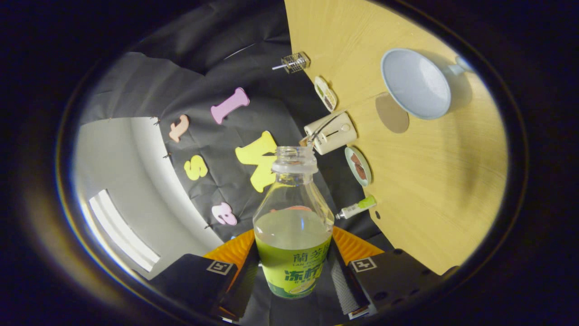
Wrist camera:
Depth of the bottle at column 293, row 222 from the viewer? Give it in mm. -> roughly 88 millimetres
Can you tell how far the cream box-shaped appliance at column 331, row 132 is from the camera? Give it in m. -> roughly 0.49 metres
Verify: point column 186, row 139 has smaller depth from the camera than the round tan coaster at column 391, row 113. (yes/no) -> no
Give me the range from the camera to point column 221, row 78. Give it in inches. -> roughly 29 inches
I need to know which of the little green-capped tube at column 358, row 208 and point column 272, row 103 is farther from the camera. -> point column 272, row 103
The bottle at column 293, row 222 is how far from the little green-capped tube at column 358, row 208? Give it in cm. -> roughly 64 centimetres
